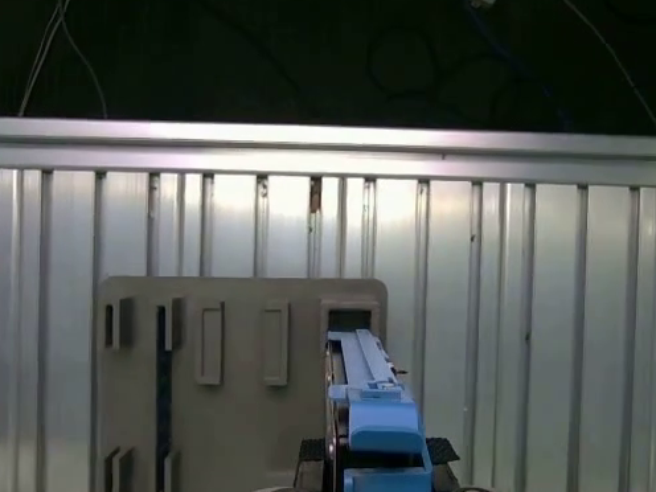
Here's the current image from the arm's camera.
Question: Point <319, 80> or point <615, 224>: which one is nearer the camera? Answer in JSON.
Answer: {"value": "point <615, 224>"}

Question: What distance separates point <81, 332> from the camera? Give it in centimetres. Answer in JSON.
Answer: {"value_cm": 39}

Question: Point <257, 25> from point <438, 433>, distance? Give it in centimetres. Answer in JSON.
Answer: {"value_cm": 108}

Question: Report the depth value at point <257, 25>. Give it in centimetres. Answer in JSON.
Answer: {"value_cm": 122}

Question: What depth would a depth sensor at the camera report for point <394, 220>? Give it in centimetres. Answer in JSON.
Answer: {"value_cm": 39}

